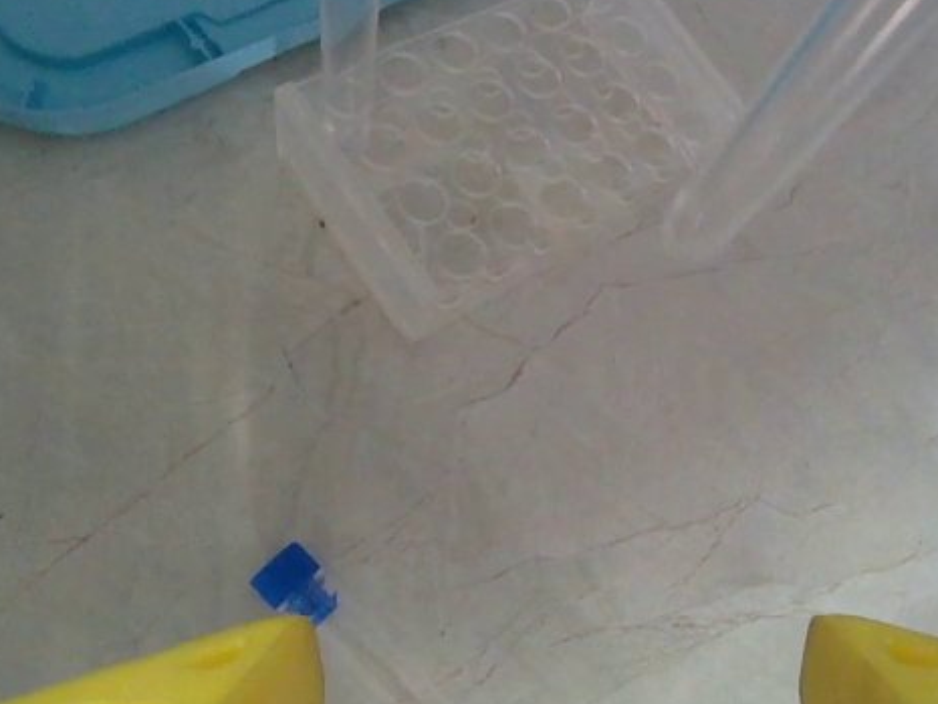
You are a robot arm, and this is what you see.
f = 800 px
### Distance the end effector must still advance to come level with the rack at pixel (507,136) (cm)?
21.1 cm

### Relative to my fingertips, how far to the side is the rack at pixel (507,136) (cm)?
left by 1.7 cm

